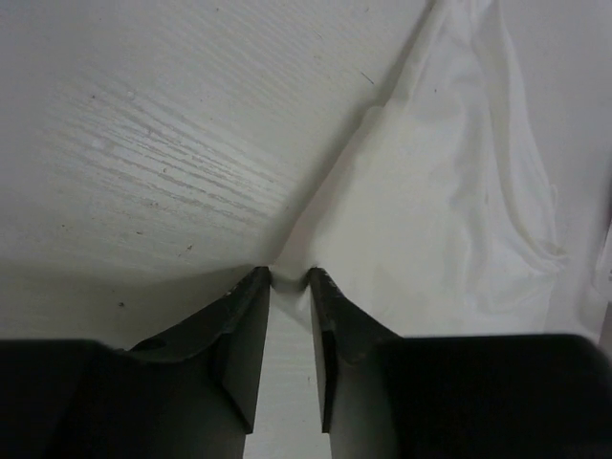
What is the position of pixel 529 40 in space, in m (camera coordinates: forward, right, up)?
(0.283, 0.177, 0.149)

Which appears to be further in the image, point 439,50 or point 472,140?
point 472,140

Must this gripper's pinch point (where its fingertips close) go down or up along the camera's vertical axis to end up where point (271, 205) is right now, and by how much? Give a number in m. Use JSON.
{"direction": "up", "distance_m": 0.029}

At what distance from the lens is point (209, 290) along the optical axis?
5.52 inches

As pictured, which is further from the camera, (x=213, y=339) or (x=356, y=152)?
(x=356, y=152)

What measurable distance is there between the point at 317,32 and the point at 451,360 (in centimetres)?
15.5

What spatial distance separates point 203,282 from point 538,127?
12.69 inches

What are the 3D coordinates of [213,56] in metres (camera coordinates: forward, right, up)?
(0.128, -0.029, 0.061)

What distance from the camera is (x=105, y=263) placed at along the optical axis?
116 mm

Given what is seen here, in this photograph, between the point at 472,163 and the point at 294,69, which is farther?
the point at 472,163

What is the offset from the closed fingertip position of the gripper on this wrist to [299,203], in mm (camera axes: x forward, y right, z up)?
(12, 5, 30)

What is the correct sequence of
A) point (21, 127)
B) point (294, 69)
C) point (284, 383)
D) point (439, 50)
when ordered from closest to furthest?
point (21, 127) → point (294, 69) → point (284, 383) → point (439, 50)

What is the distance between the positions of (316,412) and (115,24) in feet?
0.604

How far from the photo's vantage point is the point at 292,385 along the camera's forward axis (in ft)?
0.575

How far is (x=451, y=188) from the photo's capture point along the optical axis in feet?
0.746

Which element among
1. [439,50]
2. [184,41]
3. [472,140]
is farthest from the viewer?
[472,140]

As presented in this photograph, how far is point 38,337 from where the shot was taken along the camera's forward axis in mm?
107

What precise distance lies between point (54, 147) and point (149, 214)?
32mm

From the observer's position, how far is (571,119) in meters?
0.371

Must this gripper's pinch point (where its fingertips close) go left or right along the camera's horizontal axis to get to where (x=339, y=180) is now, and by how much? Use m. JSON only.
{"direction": "right", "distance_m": 0.023}

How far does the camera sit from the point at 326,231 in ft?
0.538

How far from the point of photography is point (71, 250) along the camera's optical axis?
0.109 m

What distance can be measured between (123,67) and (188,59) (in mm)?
21

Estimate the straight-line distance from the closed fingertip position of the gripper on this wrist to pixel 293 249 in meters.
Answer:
0.015

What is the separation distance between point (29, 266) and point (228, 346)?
0.214 feet

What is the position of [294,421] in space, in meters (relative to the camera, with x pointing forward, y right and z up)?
(0.180, -0.002, -0.090)

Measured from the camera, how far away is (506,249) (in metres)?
0.296
